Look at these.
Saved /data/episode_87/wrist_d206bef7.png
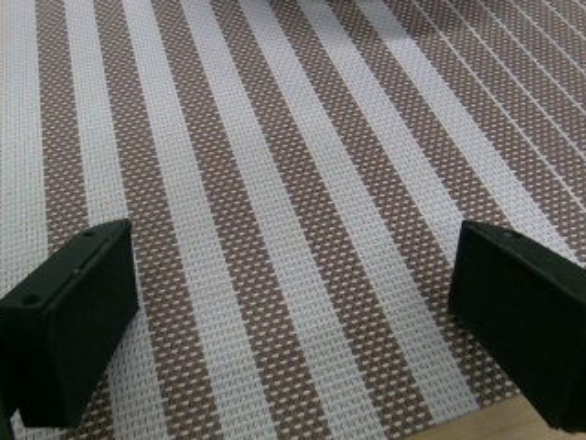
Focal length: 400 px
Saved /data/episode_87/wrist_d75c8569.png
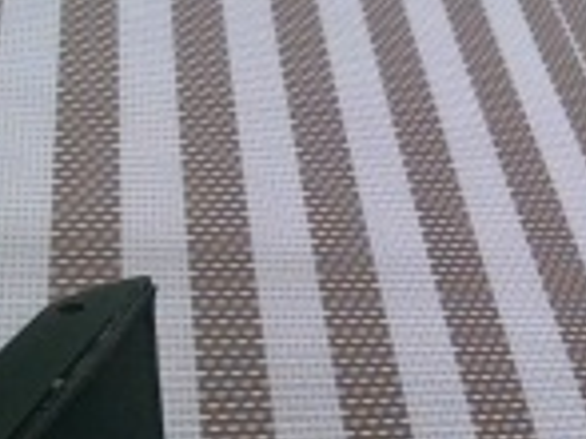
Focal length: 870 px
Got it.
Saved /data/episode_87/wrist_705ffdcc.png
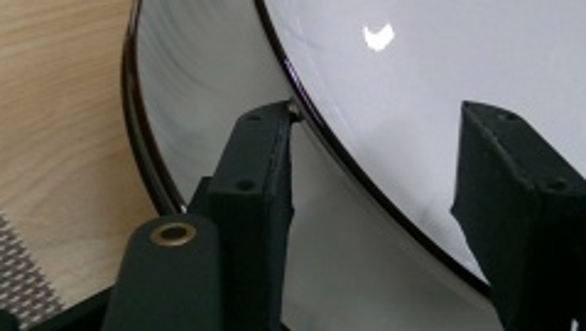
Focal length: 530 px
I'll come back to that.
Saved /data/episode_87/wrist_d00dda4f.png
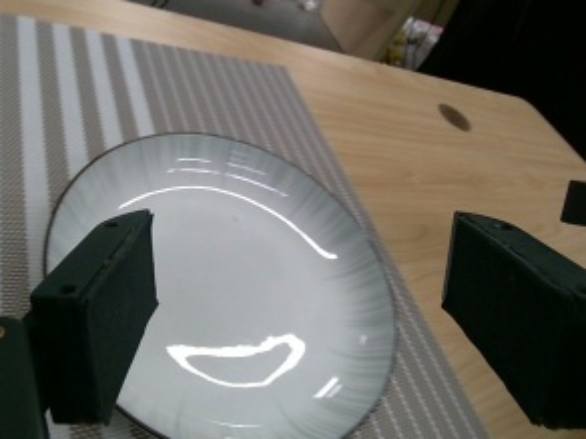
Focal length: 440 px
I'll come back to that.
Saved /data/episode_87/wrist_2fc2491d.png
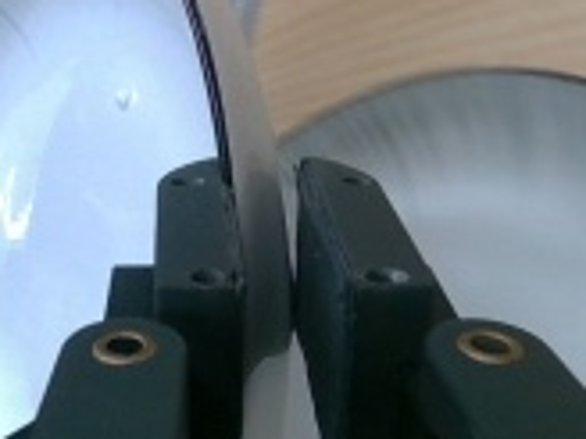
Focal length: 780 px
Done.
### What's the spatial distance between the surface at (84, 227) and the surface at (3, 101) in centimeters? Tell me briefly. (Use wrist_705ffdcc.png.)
About 4.2 centimeters.

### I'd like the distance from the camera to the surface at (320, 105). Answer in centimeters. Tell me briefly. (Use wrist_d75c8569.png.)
Maybe 18.6 centimeters.

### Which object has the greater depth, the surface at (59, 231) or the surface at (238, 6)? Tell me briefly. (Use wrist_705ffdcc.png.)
The surface at (238, 6), it's more distant.

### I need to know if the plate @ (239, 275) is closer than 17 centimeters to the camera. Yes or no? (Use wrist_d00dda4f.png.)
No.

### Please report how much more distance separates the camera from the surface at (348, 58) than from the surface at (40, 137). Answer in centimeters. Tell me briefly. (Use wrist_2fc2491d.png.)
Around 8.0 centimeters deeper.

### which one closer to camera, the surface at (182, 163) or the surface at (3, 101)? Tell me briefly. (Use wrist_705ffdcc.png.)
The surface at (182, 163), it seems.

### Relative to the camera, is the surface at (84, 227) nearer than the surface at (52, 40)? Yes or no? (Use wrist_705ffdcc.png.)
Yes.

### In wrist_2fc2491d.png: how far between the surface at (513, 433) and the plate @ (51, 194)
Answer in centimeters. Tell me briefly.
Straight line: 14.6 centimeters.

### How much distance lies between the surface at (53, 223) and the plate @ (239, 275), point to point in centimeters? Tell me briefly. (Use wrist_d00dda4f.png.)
Around 10.3 centimeters, point to point.

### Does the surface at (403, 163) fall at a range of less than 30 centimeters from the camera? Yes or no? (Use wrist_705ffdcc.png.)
Yes.

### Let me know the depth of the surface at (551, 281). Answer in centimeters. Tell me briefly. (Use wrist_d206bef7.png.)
I'd estimate 6.7 centimeters.

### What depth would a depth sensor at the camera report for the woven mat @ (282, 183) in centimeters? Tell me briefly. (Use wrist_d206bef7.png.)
Looks like 11.7 centimeters.

